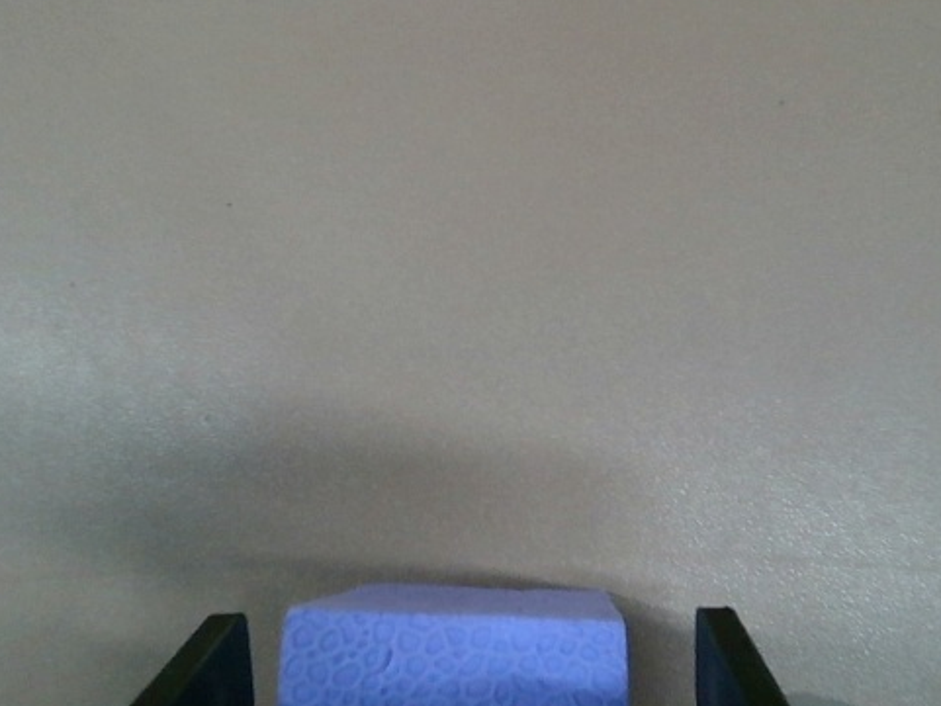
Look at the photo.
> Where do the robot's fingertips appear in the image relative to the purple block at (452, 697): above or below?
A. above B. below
A
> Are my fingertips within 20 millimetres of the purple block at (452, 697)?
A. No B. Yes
A
